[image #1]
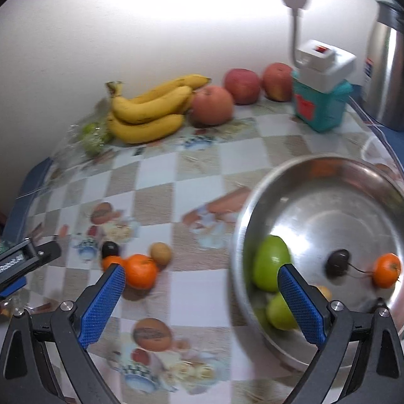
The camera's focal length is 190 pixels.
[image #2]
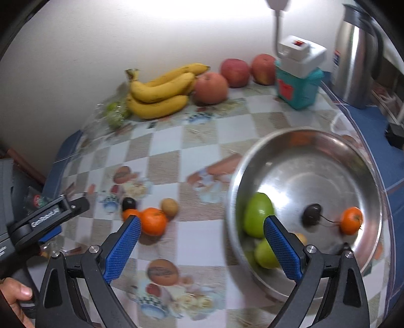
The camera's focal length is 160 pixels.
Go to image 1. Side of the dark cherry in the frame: right.
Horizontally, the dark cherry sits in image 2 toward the right.
